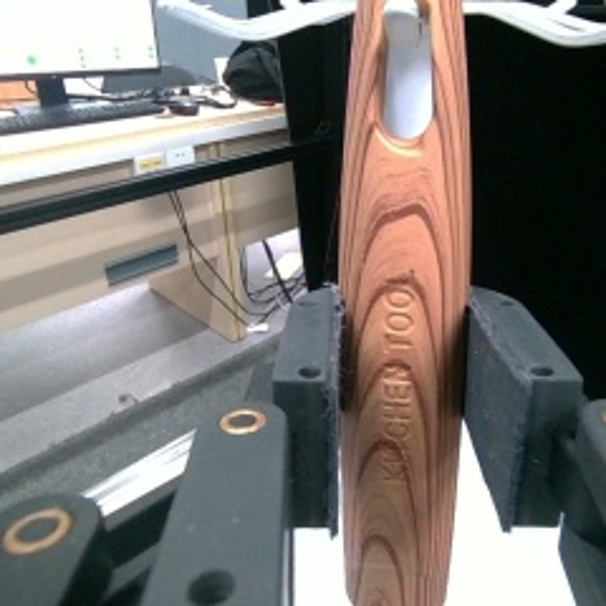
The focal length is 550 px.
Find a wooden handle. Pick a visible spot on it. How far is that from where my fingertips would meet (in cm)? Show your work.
Where the fingertips would meet: at (390, 339), depth ≈ 11.4 cm
Wooden handle: at (405, 190), depth ≈ 9.2 cm
Ahead = object depth - fingertip depth = 9.2 - 11.4 = -2.2 cm
Right of the fingertips ≈ 0.1 cm
Down from the fingertips ≈ -2.6 cm
Distance = √(ahead² + right² + down²) = √((-2.2)² + 0.1² + (-2.6)²) = 3.4 cm
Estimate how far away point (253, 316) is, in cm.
191.2
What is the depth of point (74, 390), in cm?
161.3
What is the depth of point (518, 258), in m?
1.309
